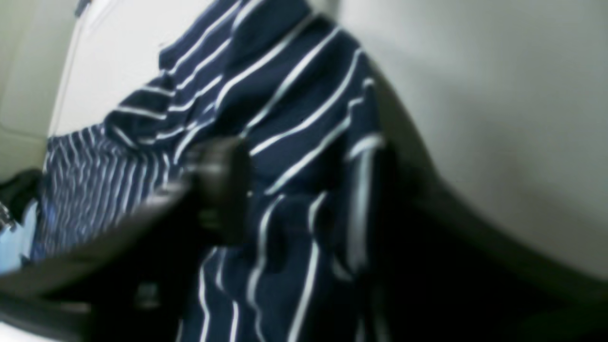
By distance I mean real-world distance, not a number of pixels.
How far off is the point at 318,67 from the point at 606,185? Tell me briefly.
Somewhere around 10.9 cm.
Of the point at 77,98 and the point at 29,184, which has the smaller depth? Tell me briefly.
It looks like the point at 77,98 is nearer.
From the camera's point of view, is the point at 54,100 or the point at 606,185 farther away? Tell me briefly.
It would be the point at 54,100.
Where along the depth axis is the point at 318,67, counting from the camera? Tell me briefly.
12.1 cm, roughly.
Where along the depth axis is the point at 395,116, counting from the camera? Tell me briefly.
The point at 395,116 sits about 10.5 cm away.
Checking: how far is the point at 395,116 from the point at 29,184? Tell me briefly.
The distance is about 70.8 cm.
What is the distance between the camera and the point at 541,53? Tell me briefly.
The camera is 9.1 cm from the point at 541,53.
